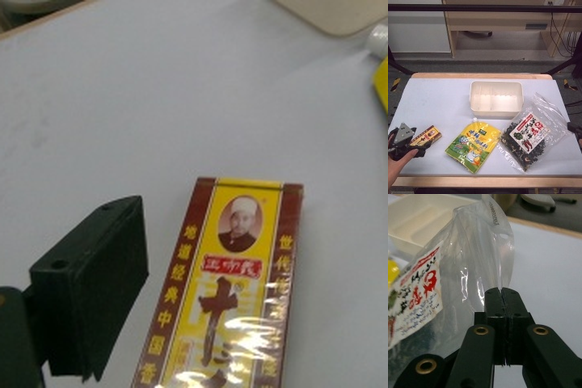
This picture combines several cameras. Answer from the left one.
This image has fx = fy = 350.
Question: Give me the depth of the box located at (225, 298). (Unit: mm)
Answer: 153 mm

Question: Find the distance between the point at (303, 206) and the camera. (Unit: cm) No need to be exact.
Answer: 20 cm

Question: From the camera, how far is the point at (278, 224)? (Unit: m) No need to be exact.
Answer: 0.17 m

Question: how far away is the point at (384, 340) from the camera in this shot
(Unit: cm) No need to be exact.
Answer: 15 cm

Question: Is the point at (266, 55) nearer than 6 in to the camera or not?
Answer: no

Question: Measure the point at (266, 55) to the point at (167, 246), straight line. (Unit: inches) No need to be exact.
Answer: 7 in

